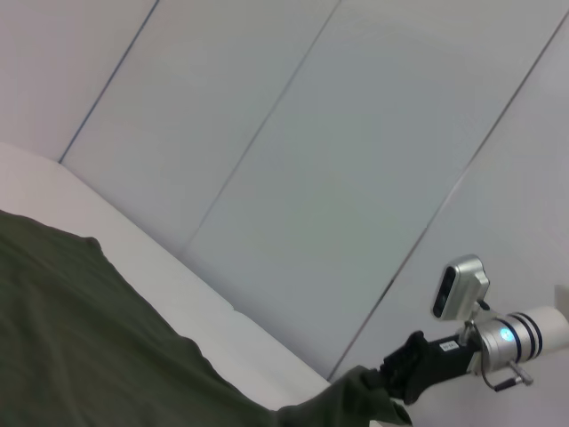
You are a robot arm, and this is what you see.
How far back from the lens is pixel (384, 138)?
97.9 centimeters
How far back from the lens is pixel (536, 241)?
85.6 centimeters
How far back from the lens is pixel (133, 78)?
119.9 centimeters
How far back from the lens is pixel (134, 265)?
86.4 centimeters
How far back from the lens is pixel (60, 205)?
92.6 centimeters
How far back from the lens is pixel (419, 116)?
96.2 centimeters
